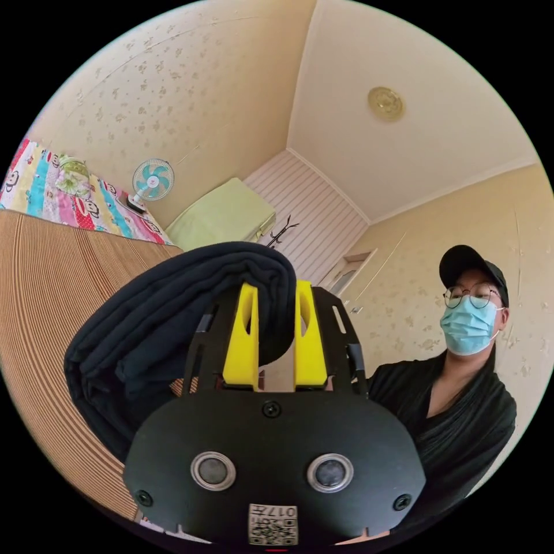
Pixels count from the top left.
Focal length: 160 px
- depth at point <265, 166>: 251 cm.
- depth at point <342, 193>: 273 cm.
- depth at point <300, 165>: 262 cm.
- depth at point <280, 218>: 257 cm.
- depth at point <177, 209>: 178 cm.
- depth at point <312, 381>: 6 cm.
